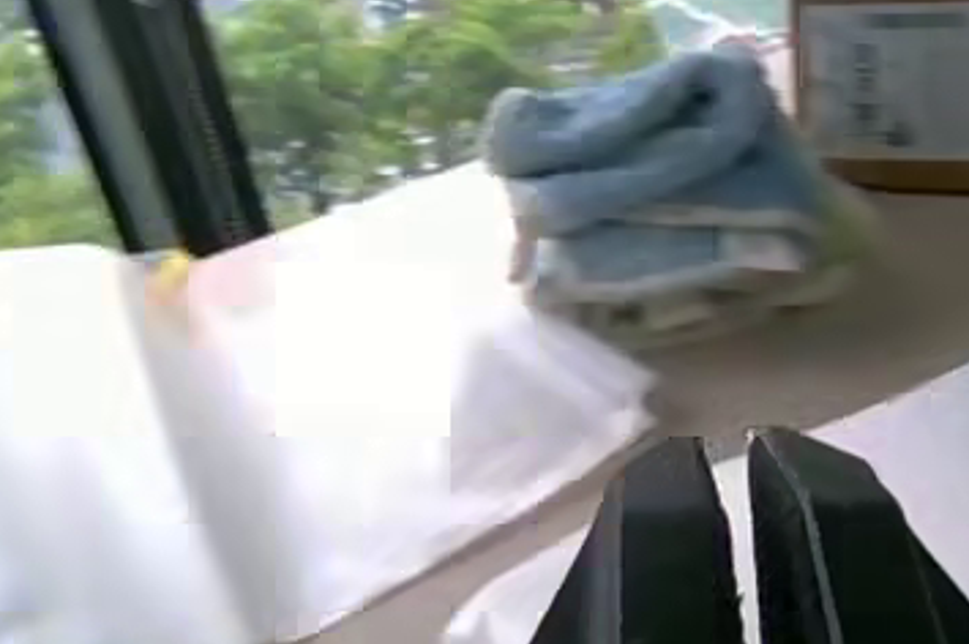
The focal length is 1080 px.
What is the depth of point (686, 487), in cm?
8.2
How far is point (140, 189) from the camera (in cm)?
80.2
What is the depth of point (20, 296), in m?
0.366
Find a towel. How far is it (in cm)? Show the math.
Position in the image: (675, 214)
Edges: (516, 231), (818, 169)
Size in the image = √((818 − 516)² + (231 − 169)²) = 308 px
Actual size ≈ 12.2 cm
Distance = focal length × actual size / size in the image = 1080 × 12.2 / 308 = 42.8 cm
